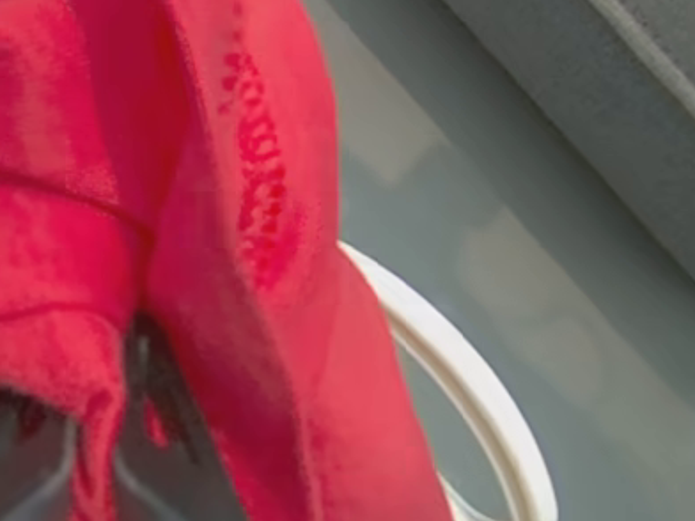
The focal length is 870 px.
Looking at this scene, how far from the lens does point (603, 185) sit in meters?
0.536

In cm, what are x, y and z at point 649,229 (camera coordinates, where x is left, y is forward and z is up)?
(-14.2, 49.0, 1.5)

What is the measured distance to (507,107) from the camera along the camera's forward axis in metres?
0.518

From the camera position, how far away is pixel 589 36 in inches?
16.17

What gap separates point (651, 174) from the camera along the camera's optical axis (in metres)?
0.449

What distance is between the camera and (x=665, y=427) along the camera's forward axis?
506mm

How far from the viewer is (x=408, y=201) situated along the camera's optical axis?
0.465 metres

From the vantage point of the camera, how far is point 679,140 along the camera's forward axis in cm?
41.8

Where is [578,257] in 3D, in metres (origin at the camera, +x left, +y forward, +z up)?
(-0.116, 0.512, 0.001)

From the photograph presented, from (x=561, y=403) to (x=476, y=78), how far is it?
176 millimetres

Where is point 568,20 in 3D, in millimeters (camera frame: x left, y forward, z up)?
(-88, 411, 101)

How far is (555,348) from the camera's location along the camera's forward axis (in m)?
0.484

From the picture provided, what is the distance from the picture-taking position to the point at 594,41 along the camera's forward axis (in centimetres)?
40.9
